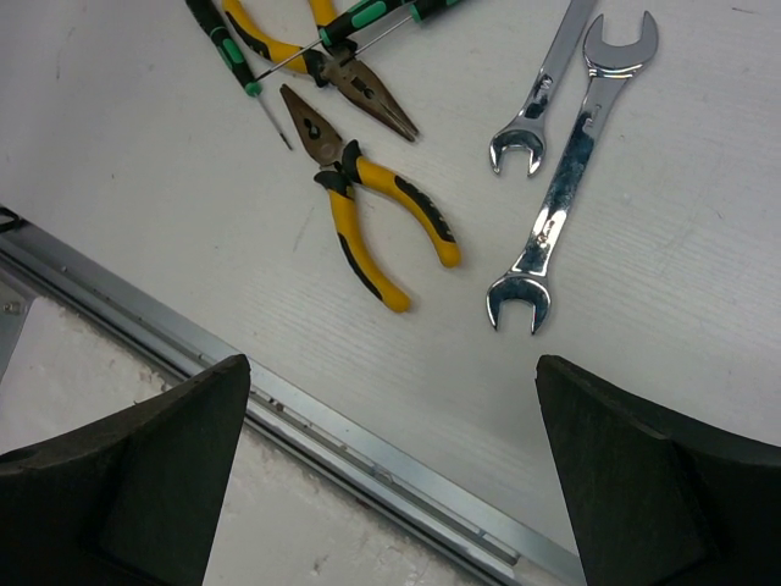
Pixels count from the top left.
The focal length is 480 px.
To bring the green-black screwdriver @ (250, 86) toward the wrench @ (614, 66), should the gripper drag it rightward in the image?

yes

Which arrow key, left or right, moves a cursor on this image from the green-black screwdriver @ (250, 86) toward the wrench @ (614, 66)?

right

